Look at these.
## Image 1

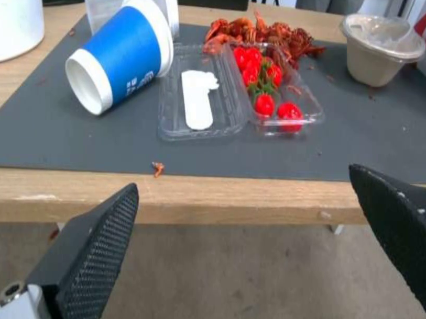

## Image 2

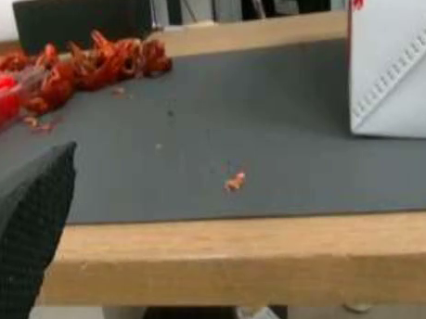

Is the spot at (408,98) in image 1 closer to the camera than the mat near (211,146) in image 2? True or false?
False.
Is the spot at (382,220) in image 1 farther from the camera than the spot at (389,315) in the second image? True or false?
False.
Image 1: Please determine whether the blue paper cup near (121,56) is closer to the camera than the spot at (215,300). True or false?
True.
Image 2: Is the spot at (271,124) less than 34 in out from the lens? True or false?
True.
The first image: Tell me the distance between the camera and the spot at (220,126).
12.8 in.
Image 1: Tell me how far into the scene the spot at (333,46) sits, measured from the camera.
23.5 in.
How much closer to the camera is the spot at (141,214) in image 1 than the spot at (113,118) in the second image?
7.3 in.
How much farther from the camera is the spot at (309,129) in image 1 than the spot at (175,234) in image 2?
4.2 in.
